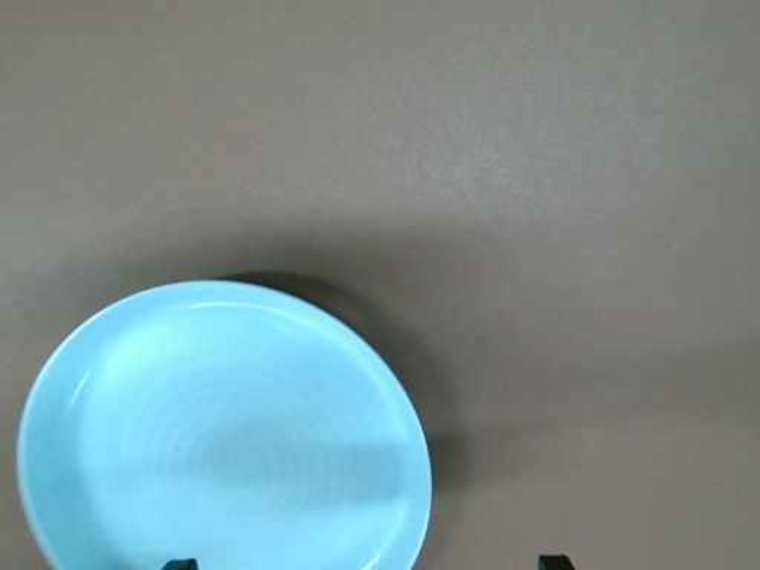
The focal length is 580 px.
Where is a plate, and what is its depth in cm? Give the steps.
Location: (227, 469)
Edge pixels: (32, 388), (419, 551)
Span in pixels = √((419 - 32)² + (551 - 388)²) = 420 px
Physical span ≈ 18.9 cm
Depth = focal length · physical span / span in pixels = 580 · 18.9 / 420 = 26.1 cm
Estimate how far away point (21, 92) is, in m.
0.24
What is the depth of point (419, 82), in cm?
23.5
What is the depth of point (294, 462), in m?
0.28
